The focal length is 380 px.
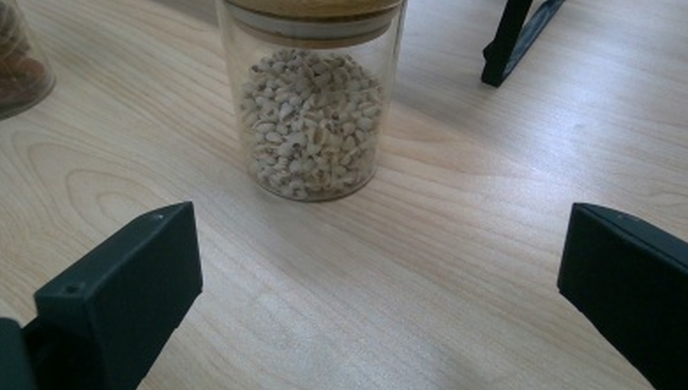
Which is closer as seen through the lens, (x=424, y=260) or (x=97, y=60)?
(x=424, y=260)

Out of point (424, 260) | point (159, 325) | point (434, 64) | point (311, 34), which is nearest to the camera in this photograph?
point (159, 325)

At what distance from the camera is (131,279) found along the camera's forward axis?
0.06m

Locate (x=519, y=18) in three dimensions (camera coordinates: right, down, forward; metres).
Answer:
(0.104, -0.105, 0.224)

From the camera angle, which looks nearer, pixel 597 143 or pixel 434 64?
pixel 597 143

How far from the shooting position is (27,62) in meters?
0.21

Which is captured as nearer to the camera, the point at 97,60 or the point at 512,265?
the point at 512,265

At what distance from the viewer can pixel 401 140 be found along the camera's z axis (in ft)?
0.71

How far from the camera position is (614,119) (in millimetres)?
237

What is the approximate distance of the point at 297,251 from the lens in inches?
6.32

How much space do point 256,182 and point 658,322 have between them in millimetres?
155

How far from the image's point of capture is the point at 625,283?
7.6 cm

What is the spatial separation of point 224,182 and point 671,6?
1.479 feet

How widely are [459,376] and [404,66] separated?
0.21m

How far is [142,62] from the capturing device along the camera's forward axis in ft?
0.84

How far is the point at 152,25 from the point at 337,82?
235 millimetres

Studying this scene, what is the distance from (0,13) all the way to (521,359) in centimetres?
28.2

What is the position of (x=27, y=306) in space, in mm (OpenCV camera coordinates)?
(-114, 40, 138)

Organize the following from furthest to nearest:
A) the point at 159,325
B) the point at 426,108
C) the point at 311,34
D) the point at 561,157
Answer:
1. the point at 426,108
2. the point at 561,157
3. the point at 311,34
4. the point at 159,325

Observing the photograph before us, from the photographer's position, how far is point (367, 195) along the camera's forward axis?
0.18 m

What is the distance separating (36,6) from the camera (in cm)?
30.6

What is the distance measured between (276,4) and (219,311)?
107 mm

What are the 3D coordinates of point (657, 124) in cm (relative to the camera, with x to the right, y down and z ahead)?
(19.4, -4.4, 23.4)
